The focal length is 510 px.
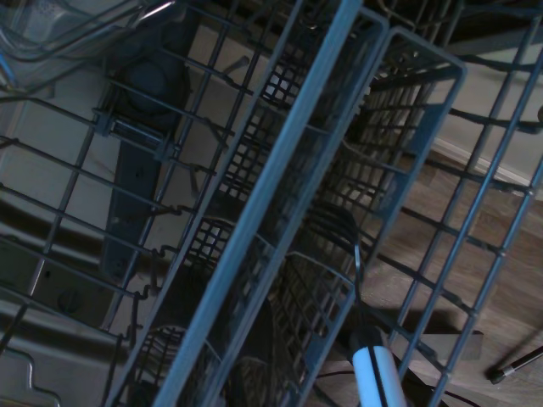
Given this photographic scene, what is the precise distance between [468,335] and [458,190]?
0.287 ft

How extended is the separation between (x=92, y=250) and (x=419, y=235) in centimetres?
77.2

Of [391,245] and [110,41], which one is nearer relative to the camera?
[110,41]

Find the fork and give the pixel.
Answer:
(357, 264)

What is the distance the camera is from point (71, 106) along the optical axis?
369 mm

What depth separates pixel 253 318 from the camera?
9.57 inches

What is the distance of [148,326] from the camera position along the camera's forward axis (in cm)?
24.0

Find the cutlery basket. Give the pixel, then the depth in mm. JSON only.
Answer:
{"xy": [280, 253], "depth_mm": 241}

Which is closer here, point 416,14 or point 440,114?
point 440,114

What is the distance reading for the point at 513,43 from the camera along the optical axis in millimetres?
408

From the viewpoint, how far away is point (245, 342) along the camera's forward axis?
27.2 centimetres

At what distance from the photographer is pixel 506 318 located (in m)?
1.290

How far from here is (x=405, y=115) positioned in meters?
0.296

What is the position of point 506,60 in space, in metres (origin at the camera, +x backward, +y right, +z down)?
(-0.435, 0.194, -0.124)

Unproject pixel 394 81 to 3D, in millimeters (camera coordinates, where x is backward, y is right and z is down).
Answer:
(-320, 72, -78)

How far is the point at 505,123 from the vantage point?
267mm

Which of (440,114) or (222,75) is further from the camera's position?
(222,75)

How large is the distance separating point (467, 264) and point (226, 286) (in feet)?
3.953

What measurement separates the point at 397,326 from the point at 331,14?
0.567ft
